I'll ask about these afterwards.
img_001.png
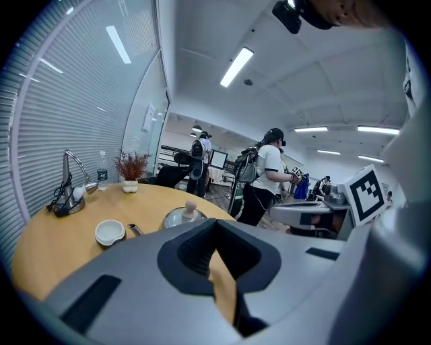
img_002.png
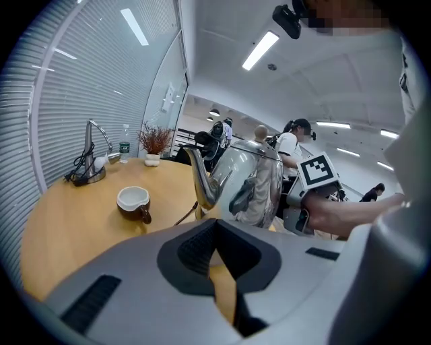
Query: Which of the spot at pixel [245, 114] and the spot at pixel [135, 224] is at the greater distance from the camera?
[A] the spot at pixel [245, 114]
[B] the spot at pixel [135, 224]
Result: A
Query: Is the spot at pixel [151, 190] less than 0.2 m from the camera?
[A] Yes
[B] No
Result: B
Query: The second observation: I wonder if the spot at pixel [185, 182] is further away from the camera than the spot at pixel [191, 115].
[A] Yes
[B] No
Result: B
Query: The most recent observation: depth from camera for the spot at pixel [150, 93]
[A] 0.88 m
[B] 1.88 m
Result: A
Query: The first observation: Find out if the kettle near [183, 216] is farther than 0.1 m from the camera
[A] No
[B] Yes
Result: B
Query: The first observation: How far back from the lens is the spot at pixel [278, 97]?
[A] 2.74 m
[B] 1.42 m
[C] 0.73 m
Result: A
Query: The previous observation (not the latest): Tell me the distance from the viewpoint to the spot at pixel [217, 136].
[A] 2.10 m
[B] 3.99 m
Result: B
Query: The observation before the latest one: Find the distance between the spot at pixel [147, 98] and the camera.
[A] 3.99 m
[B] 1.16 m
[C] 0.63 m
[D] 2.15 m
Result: B
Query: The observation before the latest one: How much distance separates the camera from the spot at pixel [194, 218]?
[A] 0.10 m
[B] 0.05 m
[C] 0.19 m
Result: C
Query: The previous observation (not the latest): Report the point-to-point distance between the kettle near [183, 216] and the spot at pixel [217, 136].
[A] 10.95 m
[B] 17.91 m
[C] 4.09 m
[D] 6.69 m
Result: C
